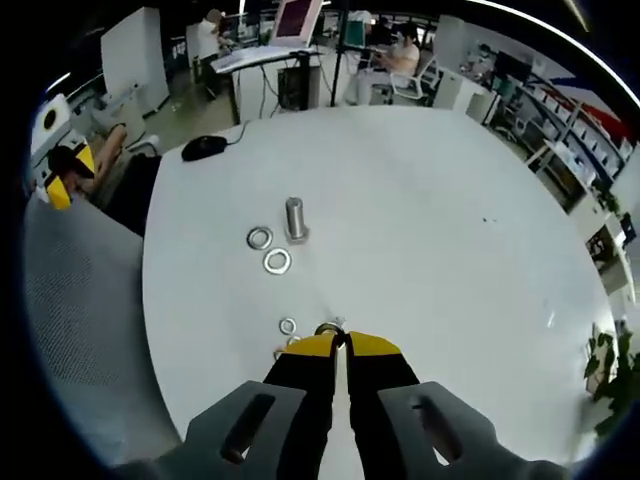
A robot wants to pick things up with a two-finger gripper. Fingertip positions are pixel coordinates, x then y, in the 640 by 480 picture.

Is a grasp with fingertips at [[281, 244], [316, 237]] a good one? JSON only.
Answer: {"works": false, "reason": "misses"}

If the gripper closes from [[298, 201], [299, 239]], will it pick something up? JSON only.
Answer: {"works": true}

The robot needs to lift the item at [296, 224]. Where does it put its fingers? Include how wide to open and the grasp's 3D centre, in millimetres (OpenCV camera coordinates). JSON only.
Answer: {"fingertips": [[279, 222], [312, 217]], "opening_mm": 40, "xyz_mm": [-46, -23, 248]}

